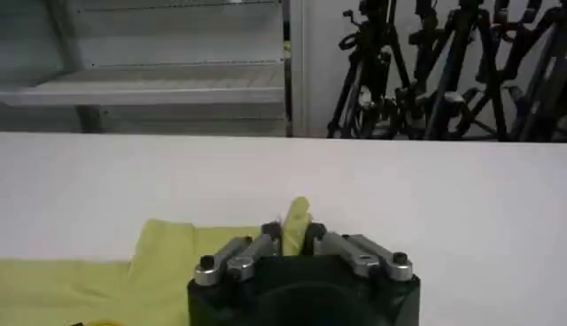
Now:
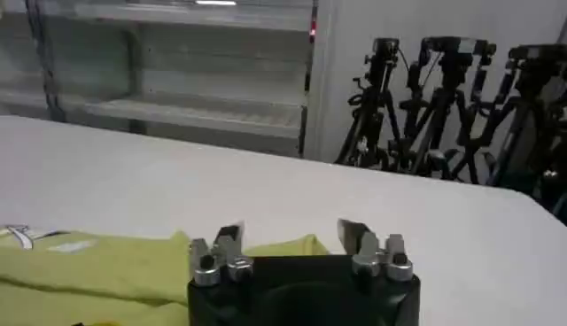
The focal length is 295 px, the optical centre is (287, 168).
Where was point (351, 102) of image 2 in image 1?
[343, 45]
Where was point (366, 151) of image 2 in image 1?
[371, 105]
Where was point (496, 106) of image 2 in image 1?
[525, 26]
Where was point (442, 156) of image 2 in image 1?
[460, 99]
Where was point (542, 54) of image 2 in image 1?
out of view
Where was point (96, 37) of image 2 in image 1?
out of view
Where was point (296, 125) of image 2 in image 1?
[279, 84]
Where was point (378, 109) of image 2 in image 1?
[383, 48]
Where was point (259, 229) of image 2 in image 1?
out of view
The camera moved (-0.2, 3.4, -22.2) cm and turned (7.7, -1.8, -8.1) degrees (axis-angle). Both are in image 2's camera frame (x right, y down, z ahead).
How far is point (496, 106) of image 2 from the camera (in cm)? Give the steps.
Same point in image 1: (525, 26)
Lens distortion: small
With the camera's turn undone = (525, 26) rotated by (-7.7, 1.8, 8.1) degrees = (544, 103)
Disparity in x = 544 - 496 = 48 px
Pixels from centre = 544 - 287 = 257 px
Depth = (focal length * move right - pixels from centre * move ahead) / disparity = (295 * (-0.2) - 257 * (-22.2)) / 48 = (-59 - (-5705.4)) / 48 = 5646.4 / 48 = 117.6 cm
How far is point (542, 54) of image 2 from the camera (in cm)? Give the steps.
Same point in image 1: out of view, so can't triangulate
Depth ≈ 98.0 cm
